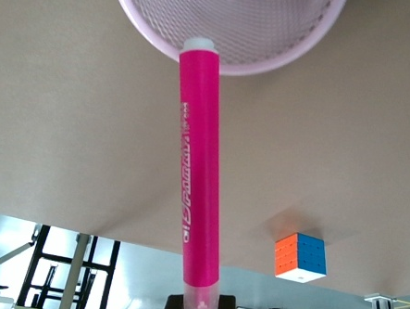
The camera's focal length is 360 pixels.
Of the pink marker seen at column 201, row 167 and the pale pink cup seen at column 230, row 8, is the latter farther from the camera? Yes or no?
Yes

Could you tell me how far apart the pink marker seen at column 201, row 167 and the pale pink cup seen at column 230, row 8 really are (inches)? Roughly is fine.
4 inches

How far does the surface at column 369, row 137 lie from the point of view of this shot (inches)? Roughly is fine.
14 inches

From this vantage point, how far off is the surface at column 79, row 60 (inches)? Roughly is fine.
12 inches

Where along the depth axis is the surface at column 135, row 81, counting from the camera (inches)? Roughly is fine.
12 inches

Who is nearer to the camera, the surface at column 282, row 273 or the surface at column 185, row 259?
The surface at column 185, row 259

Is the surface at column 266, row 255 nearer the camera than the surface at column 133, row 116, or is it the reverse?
The surface at column 133, row 116

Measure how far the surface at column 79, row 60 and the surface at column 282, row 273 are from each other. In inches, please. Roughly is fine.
17 inches

